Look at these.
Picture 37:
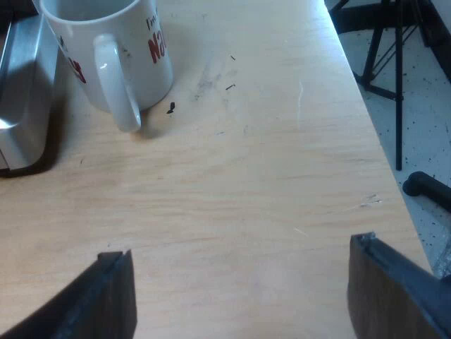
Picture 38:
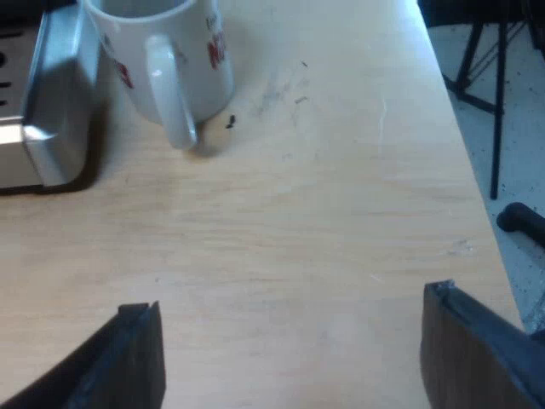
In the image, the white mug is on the left.
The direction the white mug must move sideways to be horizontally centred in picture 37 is right.
